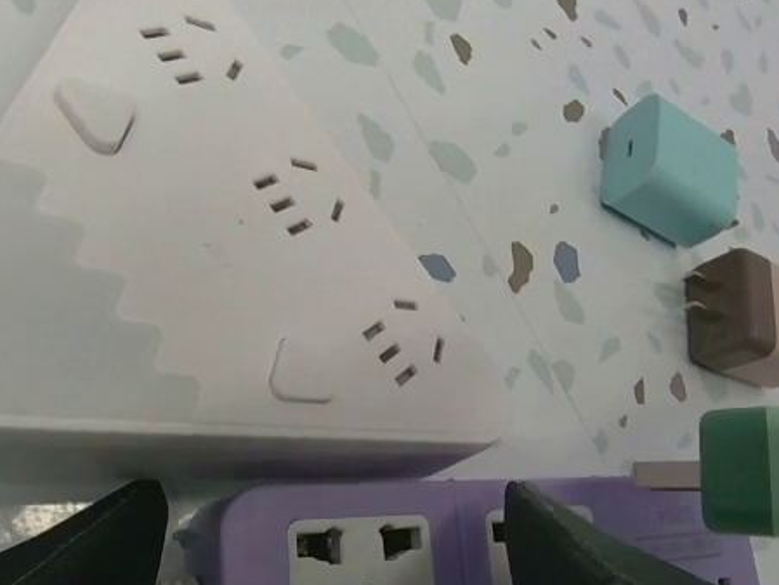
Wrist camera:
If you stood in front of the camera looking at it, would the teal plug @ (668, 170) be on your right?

No.

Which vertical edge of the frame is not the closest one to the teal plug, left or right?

Left.

